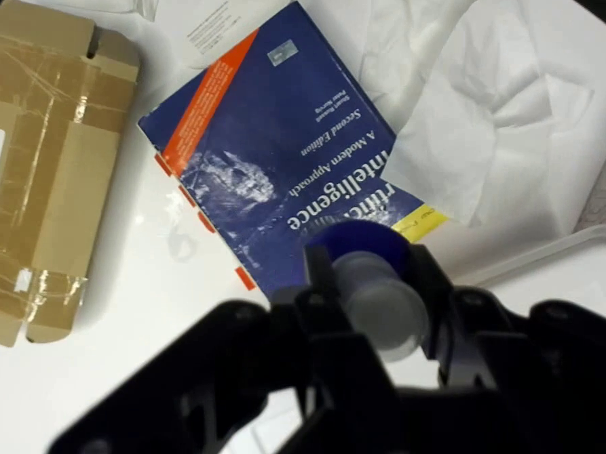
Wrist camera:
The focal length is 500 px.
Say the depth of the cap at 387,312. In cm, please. I'd estimate 13.9 centimetres.
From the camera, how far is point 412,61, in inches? 19.0 inches, roughly.
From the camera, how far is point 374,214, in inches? That's 18.1 inches.
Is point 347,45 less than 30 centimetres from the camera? No.
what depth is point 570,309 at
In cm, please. 12.4 centimetres.
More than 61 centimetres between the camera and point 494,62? No.
